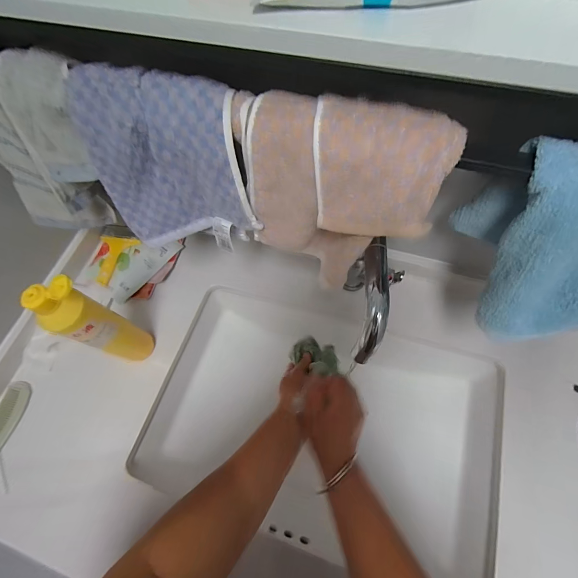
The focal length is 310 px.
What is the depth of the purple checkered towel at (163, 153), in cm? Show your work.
Opposite edges: (66, 92), (234, 92)
Physical span ≈ 18.0 cm
Apparent span = 234 - 66 = 168 px
Distance from the camera = focal length * physical span / apparent span = 310 * 18.0 / 168 = 33.2 cm
